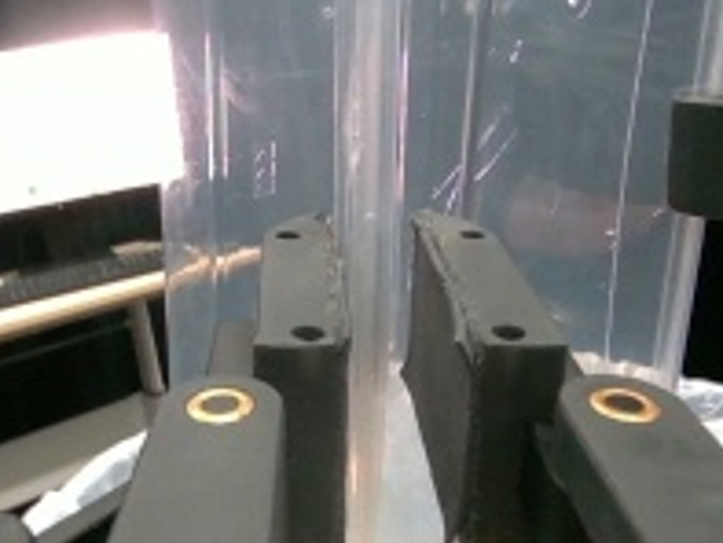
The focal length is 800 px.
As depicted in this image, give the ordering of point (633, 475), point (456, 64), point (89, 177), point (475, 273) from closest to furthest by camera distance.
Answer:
point (633, 475) < point (475, 273) < point (456, 64) < point (89, 177)

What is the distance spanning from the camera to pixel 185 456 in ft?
0.20

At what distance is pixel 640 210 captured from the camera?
0.623 feet

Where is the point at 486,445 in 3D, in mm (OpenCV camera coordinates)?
(12, 17, 80)

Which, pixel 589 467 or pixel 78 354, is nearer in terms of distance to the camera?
pixel 589 467

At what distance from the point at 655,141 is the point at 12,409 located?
6.216 feet

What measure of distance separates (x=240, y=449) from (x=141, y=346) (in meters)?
1.85

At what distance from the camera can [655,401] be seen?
0.243 feet

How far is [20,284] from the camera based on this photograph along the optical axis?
146.6 cm

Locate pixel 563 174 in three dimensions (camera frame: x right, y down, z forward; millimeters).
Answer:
(45, -22, 181)

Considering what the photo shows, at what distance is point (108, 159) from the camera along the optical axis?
174.1 centimetres

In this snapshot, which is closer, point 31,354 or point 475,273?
point 475,273

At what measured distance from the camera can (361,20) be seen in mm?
85

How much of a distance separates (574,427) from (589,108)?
12.3 cm

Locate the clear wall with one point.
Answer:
[365, 166]

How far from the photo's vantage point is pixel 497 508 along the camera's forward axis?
82 millimetres

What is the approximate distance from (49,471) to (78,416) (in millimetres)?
230

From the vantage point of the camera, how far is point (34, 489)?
165.4 centimetres
